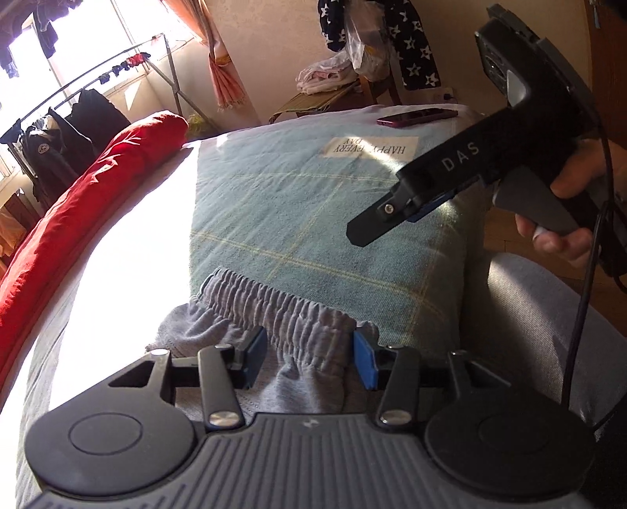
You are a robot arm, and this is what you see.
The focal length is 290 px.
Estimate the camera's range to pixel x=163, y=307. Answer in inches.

12.6 inches.

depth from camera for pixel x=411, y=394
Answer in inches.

2.8 inches.

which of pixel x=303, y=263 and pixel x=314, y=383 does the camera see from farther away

Pixel x=303, y=263.

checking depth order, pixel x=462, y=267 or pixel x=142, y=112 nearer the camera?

Pixel x=462, y=267.

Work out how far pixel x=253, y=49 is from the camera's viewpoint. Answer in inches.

54.8 inches.

